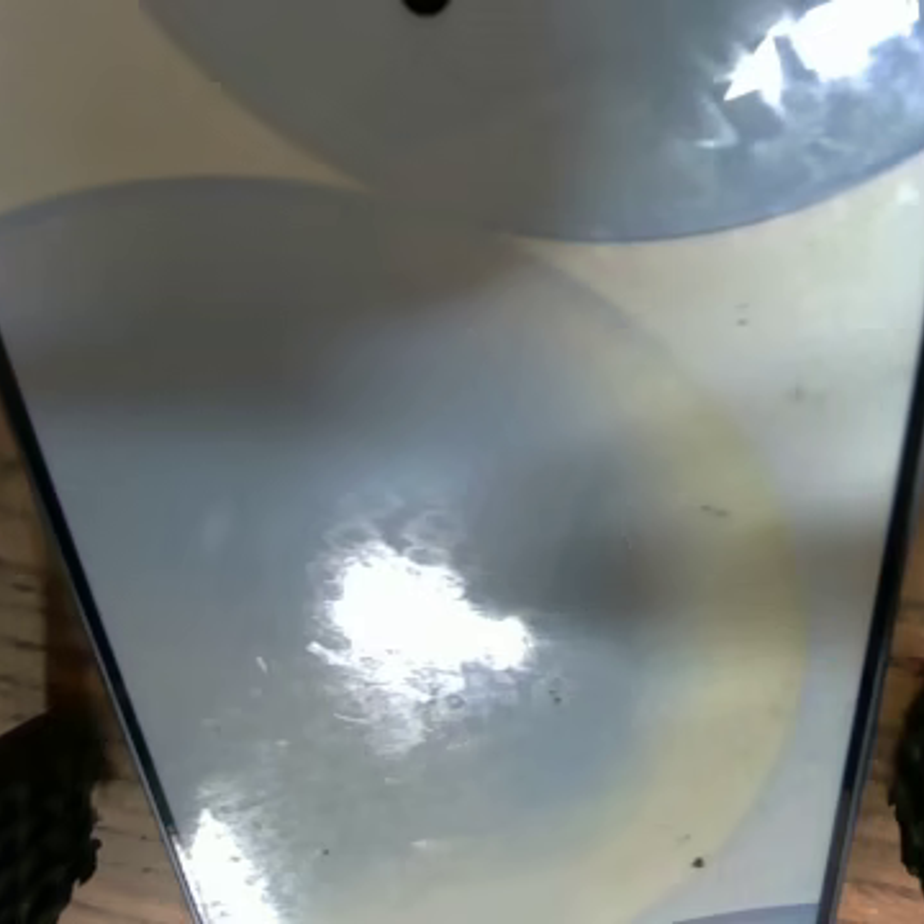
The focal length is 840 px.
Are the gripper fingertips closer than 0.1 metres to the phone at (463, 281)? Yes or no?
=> yes
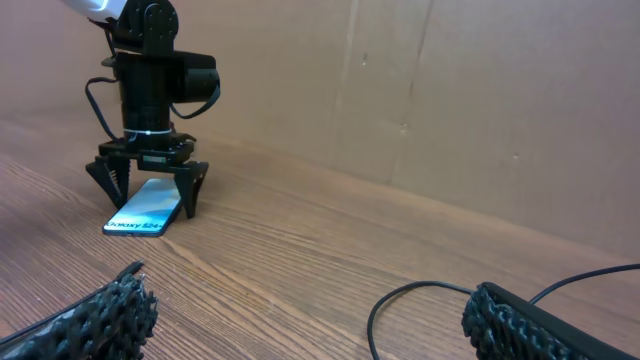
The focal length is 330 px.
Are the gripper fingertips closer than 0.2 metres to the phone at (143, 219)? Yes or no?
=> no
